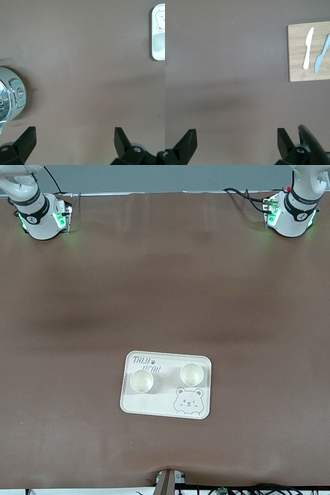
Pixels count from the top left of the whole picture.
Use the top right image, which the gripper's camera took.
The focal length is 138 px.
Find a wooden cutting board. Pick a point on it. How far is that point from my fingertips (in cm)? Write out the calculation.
Where the fingertips would meet: at (236, 130), depth ≈ 16.4 cm
Wooden cutting board: at (298, 66), depth ≈ 58.7 cm
Forward = object depth − fingertip depth = 58.7 − 16.4 = 42.3 cm
Right of the fingertips ≈ 23.7 cm
Down from the fingertips ≈ -12.2 cm
Straight-line distance = √(forward² + right² + down²) = √(42.3² + 23.7² + (-12.2)²) = 50.0 cm
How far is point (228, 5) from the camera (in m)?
0.574
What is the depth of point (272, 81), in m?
0.607
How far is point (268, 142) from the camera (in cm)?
64.2
